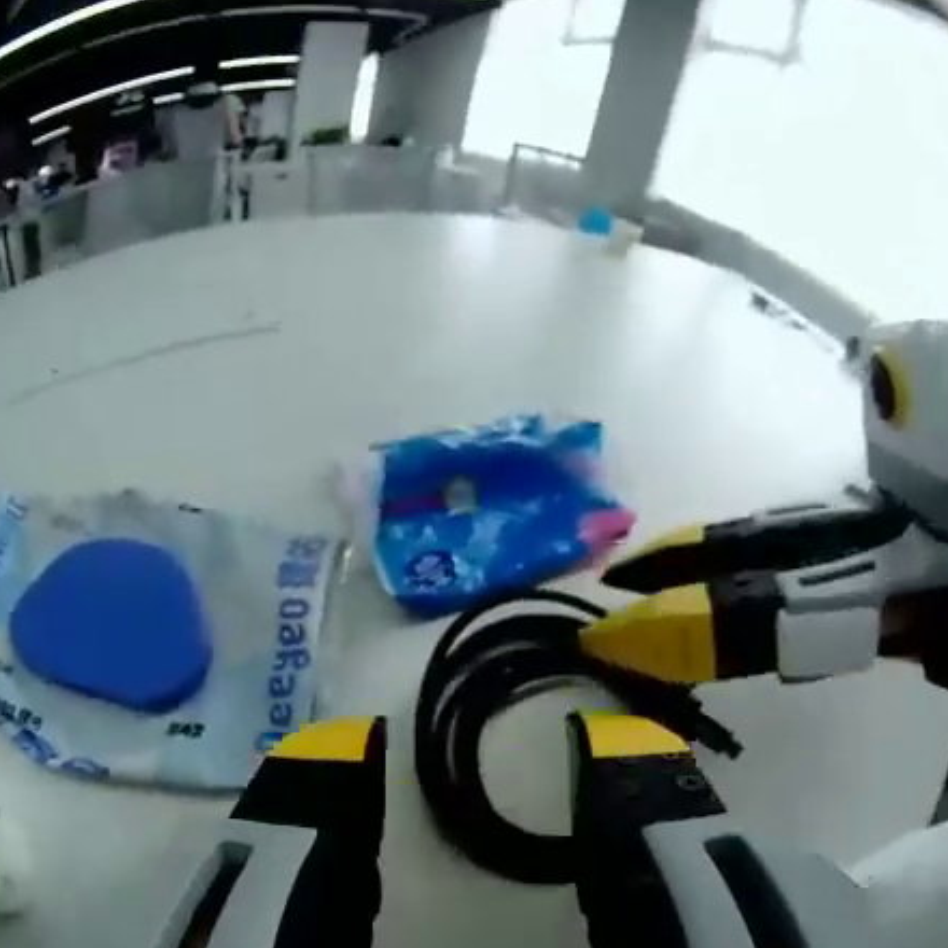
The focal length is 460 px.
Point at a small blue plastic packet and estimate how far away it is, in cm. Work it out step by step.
Pixel: (475, 513)
Endpoints: (462, 429), (517, 587)
Size in the image = √((517 - 462)² + (587 - 429)²) = 167 px
True size ≈ 8.0 cm
Depth = focal length · true size / size in the image = 460 · 8.0 / 167 = 22.0 cm
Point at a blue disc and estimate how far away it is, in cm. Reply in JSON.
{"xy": [110, 625], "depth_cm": 14.1}
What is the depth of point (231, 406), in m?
0.265
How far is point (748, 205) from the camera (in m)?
1.468
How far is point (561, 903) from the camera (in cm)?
11.2
